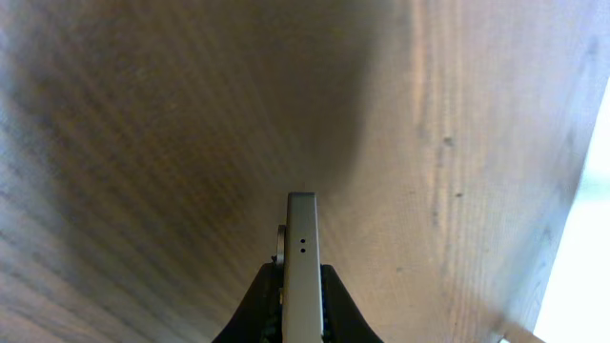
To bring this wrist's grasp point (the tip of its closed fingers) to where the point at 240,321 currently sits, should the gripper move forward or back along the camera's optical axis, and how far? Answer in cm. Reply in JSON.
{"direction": "back", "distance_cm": 3.4}

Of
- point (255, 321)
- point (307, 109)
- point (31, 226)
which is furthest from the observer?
point (307, 109)

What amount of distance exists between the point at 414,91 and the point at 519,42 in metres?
0.114

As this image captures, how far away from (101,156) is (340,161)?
0.095 meters

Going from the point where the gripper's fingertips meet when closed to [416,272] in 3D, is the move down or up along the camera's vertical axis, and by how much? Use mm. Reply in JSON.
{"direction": "down", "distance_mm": 47}

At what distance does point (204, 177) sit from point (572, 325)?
1.051m

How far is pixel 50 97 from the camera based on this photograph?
0.248 feet

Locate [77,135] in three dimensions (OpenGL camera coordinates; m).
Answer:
(-0.061, 0.010, -0.082)

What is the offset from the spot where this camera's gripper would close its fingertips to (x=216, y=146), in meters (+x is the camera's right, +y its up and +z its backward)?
(-0.030, 0.043, -0.011)

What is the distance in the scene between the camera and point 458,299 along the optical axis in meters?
0.349

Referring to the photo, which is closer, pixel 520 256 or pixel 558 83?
pixel 558 83

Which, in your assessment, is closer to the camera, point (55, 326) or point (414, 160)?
point (55, 326)

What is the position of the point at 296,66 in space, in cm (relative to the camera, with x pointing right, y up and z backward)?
(-0.4, 3.9, -11.4)

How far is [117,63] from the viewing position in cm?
8.1

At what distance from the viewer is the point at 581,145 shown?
1.413 feet

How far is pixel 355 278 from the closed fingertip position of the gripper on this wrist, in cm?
10.9

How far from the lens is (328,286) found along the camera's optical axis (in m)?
0.077

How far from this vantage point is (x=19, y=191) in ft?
0.259

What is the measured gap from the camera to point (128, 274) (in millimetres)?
104

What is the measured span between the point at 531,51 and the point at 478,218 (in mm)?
147

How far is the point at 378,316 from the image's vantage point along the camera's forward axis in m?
0.237

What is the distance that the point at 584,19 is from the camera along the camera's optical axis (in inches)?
10.41

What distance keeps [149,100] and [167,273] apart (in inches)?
2.49

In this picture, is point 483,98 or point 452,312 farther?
point 452,312

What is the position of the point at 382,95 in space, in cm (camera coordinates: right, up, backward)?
(3.6, 3.6, -14.7)

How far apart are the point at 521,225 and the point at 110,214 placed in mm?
455

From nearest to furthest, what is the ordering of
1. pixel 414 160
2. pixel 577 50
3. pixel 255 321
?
pixel 255 321, pixel 414 160, pixel 577 50
